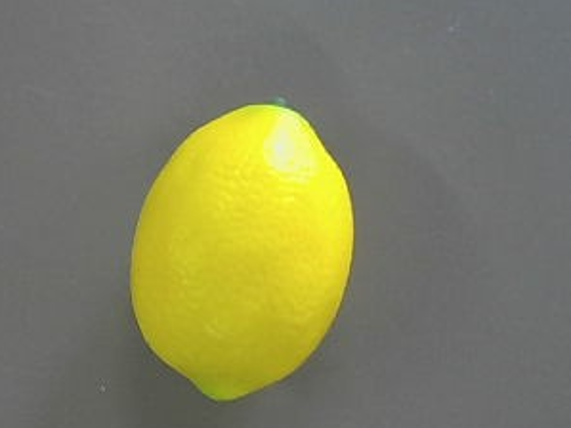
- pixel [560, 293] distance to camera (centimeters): 31.5
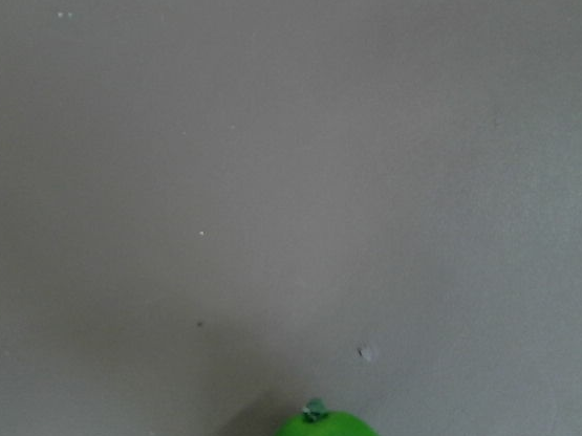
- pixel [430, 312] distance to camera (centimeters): 17.5
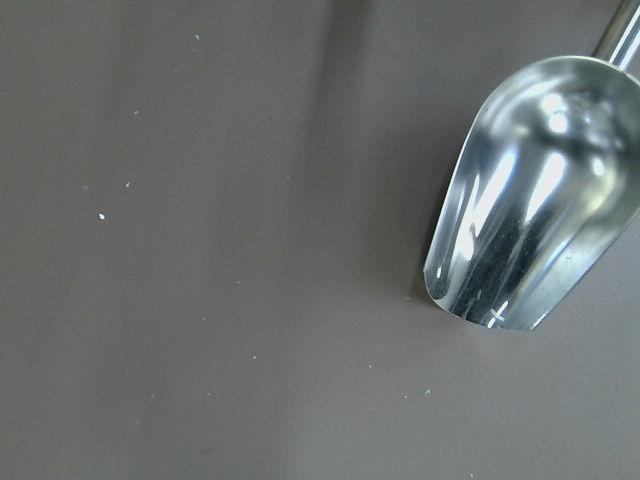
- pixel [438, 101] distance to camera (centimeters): 27.4
